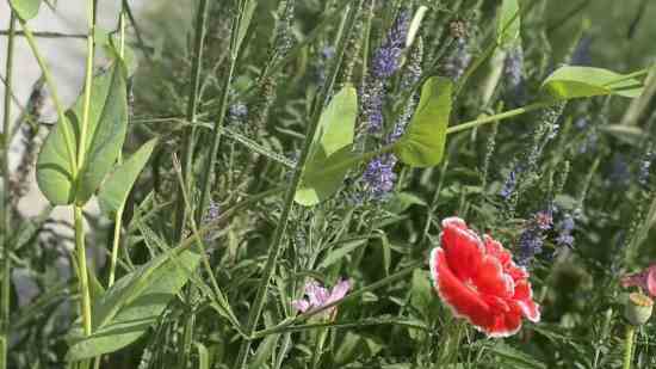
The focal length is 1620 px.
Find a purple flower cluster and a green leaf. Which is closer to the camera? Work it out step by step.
Purple flower cluster: pixel (383, 72), depth ≈ 84.5 cm
Green leaf: pixel (96, 142), depth ≈ 71.6 cm
Compare the depths: 71.6 < 84.5
Closer to the camera: green leaf
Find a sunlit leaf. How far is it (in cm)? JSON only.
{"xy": [134, 303], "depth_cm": 72.2}
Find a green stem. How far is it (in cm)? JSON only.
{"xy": [347, 297], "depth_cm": 69.8}
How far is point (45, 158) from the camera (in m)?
0.711
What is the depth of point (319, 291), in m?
0.809
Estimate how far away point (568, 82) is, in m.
0.704
